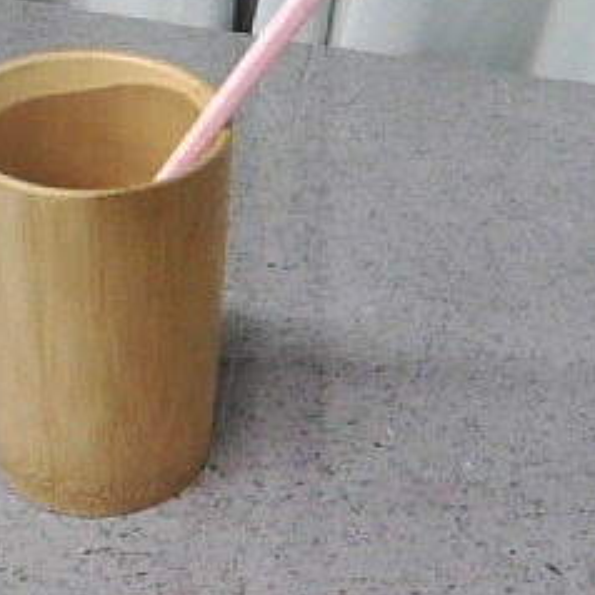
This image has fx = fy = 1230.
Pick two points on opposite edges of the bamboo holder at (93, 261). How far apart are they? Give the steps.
Real size ≈ 14.8 cm
Edge pixels: (88, 51), (88, 513)
Size in the image = 513 - 51 = 462 px
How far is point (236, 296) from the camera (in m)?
0.513
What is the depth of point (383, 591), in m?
0.400
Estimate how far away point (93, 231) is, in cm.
33.3
